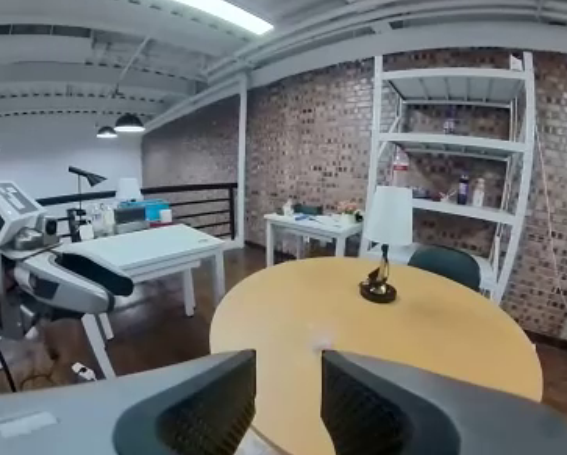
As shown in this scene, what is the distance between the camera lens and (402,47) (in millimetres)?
1798

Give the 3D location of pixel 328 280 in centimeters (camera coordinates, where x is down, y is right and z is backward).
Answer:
(21.1, 18.0, -90.7)

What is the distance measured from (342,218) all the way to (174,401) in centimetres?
198.2

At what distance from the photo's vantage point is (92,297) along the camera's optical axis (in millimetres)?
171

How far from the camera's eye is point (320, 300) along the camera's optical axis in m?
0.76

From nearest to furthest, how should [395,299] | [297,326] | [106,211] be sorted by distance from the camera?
[297,326] → [395,299] → [106,211]

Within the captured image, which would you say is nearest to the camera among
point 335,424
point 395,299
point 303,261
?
point 335,424

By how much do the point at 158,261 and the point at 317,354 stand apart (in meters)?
0.89

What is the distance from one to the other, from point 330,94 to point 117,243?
97.13 inches

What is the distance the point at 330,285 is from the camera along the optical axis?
2.843 ft

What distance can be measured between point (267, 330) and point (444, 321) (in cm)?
54.1

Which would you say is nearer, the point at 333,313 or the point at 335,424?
the point at 335,424

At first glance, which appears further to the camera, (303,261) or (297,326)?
(303,261)

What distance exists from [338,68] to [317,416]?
9.581 ft

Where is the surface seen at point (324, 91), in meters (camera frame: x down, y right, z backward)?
(-1.553, 0.452, -2.455)

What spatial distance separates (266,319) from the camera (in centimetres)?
64.5

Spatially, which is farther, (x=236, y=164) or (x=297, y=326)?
(x=236, y=164)

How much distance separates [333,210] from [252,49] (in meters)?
2.12

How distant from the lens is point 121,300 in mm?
1972

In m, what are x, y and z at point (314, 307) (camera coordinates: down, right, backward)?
(0.254, 0.099, -0.717)

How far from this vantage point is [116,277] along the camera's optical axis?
0.24m

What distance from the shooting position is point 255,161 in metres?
3.32

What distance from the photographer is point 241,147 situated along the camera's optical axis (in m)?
3.33
